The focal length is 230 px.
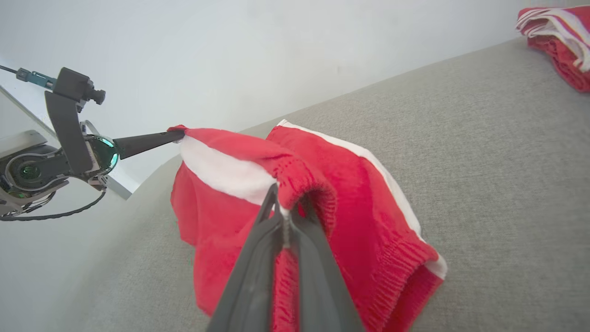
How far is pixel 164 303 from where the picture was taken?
0.228 meters

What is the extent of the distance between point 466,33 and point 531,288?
50.7cm

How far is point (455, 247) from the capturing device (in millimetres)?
143

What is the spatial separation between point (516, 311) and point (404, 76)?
33.4 cm

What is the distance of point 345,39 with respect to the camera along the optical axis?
489 mm

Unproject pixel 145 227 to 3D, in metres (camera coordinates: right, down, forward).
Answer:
(-0.239, 0.071, 0.358)

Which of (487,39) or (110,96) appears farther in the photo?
(110,96)

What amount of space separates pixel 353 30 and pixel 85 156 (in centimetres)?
51.2

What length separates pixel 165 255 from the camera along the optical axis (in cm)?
27.8

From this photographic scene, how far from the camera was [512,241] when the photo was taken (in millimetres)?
131

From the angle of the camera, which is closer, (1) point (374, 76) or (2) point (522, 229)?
(2) point (522, 229)

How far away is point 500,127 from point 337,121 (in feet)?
0.590

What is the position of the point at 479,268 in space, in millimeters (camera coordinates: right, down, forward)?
(108, 50, 131)

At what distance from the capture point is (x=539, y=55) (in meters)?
0.234

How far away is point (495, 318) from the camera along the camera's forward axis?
0.114 m

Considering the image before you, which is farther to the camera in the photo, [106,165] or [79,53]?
[79,53]

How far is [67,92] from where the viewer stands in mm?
230

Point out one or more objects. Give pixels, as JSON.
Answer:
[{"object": "jersey", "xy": [557, 42]}]
